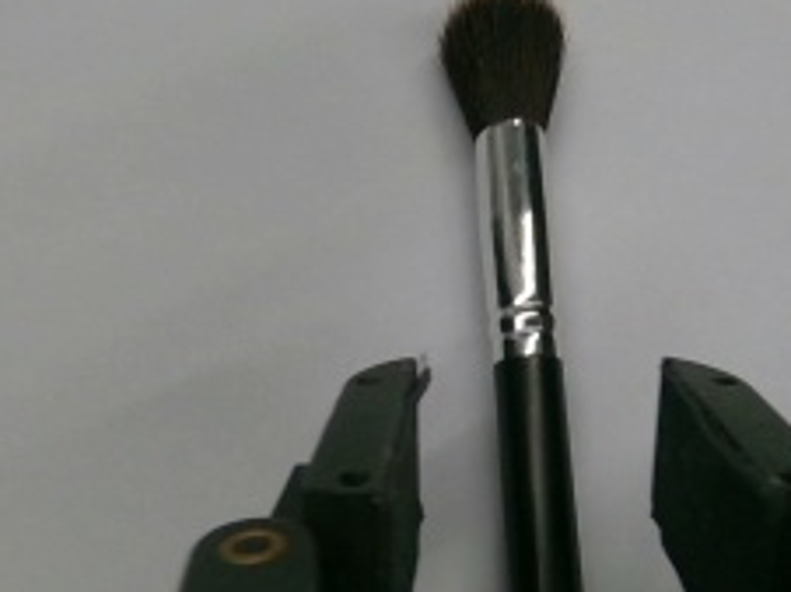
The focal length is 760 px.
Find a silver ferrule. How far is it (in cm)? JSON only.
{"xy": [512, 141], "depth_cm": 13.5}
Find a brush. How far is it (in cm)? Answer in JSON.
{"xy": [502, 40], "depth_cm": 14.8}
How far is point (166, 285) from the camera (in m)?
0.141
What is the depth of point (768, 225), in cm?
15.3
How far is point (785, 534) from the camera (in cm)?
7.0
